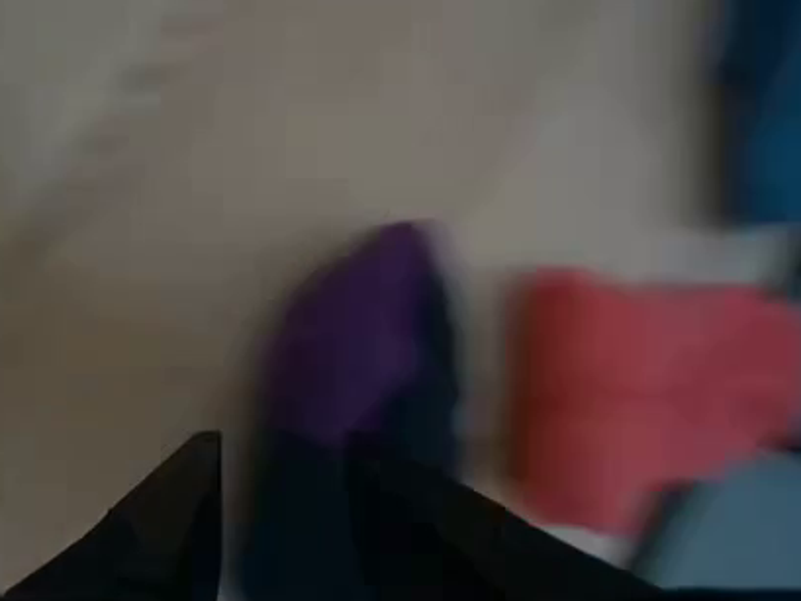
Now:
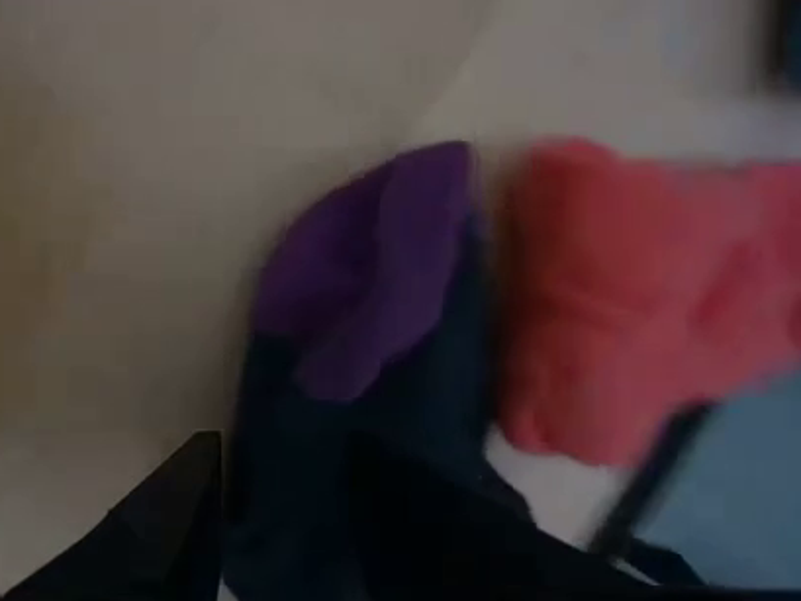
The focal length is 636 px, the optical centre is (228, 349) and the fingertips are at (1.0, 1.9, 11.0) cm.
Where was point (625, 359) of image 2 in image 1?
[614, 442]
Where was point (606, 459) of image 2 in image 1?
[598, 527]
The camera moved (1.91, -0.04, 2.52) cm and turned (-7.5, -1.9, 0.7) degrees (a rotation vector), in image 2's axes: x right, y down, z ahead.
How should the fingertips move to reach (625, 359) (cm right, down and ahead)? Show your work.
Match in image 1: (614, 442)
Lens distortion: small, but the point shifts too little to triangulate reliably
Estimated depth ≈ 13.2 cm
Right of the camera = (x - centre x) · depth / focal length = (625 - 228) · 13.2 / 636 = 8.2 cm
Down from the camera = (y - centre y) · depth / focal length = (359 - 349) · 13.2 / 636 = 0.2 cm
From the fingertips = (right, down, depth) - fingertips = (8.2, 0.2, 13.2) - (1.0, 1.9, 11.0) = (7.2, -1.7, 2.2) cm
Would the fingertips close on that exact spot? no
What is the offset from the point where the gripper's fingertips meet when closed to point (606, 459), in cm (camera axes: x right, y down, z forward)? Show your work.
Match in image 1: (598, 527)
Lens distortion: small, but the point shifts too little to triangulate reliably
Estimated depth ≈ 13.7 cm
Right of the camera = (x - centre x) · depth / focal length = (606 - 228) · 13.7 / 636 = 8.1 cm
Down from the camera = (y - centre y) · depth / focal length = (459 - 349) · 13.7 / 636 = 2.4 cm
From the fingertips = (right, down, depth) - fingertips = (8.1, 2.4, 13.7) - (1.0, 1.9, 11.0) = (7.1, 0.5, 2.7) cm
Would the fingertips close on that exact spot? no
